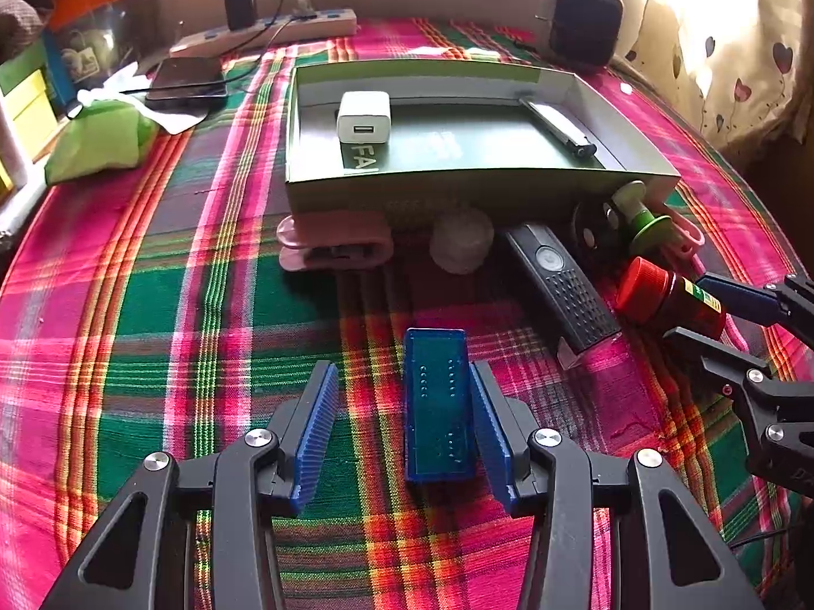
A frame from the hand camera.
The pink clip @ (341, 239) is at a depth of 5.4 inches.
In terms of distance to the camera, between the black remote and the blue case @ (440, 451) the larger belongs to the black remote.
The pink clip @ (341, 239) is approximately 1.0 inches in width.
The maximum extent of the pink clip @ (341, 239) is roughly 1.8 inches.
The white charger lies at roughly 7.8 inches from the camera.
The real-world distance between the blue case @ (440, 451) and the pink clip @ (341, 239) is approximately 3.4 inches.
